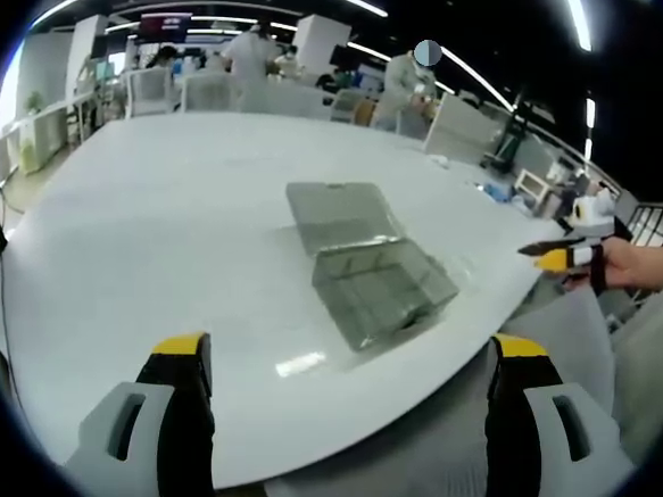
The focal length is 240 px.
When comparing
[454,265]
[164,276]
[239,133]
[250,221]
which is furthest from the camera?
[239,133]

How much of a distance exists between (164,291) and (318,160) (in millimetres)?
537

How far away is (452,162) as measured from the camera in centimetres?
125.4

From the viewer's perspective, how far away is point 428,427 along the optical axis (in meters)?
0.190

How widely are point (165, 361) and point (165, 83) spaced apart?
86.56 inches

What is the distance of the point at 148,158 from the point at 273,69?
2983mm

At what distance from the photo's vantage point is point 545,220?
104.7 cm

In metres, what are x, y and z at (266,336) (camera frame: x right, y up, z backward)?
(-0.068, -0.092, -0.236)

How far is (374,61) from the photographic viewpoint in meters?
3.755

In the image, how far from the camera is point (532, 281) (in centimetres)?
45.2

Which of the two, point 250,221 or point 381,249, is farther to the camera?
point 250,221

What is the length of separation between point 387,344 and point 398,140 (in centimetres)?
127.4

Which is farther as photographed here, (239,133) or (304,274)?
(239,133)

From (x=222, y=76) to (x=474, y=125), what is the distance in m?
1.878

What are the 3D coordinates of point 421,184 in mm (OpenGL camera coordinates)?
(287, 203, -719)

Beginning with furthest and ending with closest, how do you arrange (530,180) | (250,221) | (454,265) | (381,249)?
(530,180), (454,265), (250,221), (381,249)

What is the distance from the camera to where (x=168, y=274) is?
253 millimetres

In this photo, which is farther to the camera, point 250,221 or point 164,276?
point 250,221

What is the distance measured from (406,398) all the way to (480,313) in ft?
0.693

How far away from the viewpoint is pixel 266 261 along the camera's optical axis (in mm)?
318

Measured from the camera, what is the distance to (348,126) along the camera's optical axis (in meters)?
1.172

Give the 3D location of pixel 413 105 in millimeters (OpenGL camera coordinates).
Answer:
(538, 955, -1343)

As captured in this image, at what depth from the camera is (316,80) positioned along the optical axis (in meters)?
3.484
